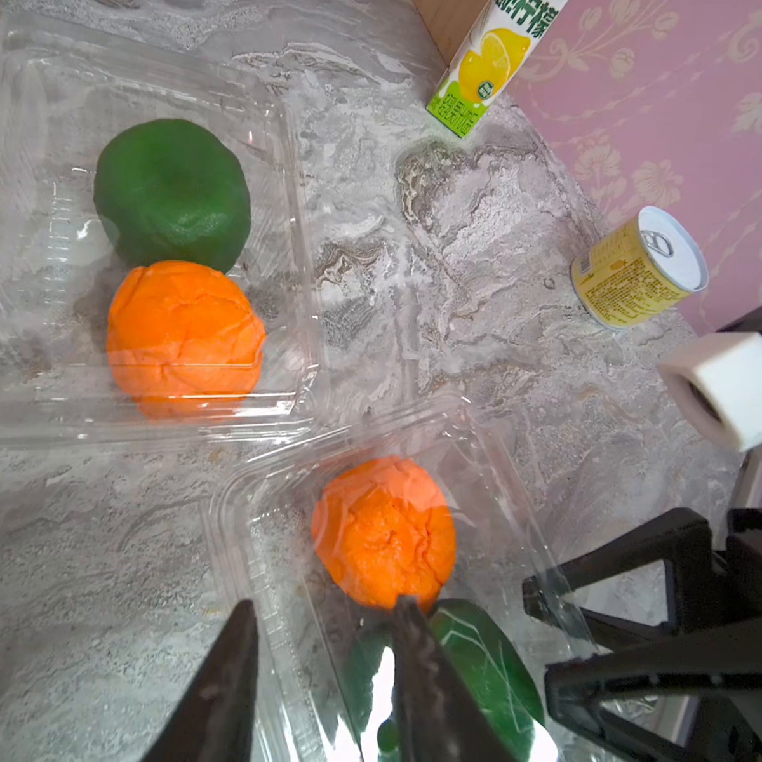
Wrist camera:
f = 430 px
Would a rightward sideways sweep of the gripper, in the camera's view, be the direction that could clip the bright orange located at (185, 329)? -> no
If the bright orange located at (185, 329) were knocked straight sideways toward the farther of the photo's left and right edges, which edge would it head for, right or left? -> right
